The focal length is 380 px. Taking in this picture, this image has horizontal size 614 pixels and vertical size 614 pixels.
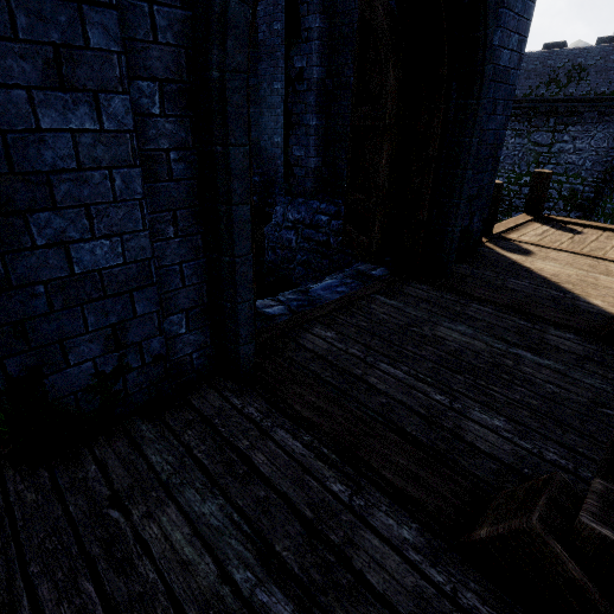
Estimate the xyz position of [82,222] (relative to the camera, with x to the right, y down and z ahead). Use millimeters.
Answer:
(-1236, -467, 2030)

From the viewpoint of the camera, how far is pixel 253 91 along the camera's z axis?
1168cm

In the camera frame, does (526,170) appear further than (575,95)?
Yes

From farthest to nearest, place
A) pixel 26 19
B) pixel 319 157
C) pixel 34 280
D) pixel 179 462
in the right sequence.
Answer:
pixel 319 157
pixel 179 462
pixel 34 280
pixel 26 19

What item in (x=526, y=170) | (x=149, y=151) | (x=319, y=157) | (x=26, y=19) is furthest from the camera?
(x=526, y=170)

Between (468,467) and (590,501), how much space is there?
859 mm

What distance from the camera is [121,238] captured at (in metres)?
2.21

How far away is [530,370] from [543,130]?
87.6 ft

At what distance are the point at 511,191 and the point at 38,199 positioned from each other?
2958cm

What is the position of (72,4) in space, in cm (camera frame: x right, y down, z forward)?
(-109, -141, 168)

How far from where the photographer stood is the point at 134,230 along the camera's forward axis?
224 cm

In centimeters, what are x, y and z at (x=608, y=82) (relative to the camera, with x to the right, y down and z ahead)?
(1634, -1222, 2063)

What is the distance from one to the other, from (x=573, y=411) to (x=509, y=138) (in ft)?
91.0

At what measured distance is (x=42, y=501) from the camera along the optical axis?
2.09 m

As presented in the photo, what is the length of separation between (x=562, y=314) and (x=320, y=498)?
3.60 meters

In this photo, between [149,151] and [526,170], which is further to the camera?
[526,170]

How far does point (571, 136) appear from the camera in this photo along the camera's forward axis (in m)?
22.9

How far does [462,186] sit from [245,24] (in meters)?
3.45

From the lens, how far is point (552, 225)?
28.6 feet

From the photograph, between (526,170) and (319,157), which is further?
(526,170)

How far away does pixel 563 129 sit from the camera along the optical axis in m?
23.0

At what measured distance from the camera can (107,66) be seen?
6.11ft

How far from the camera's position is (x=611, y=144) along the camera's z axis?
21743mm
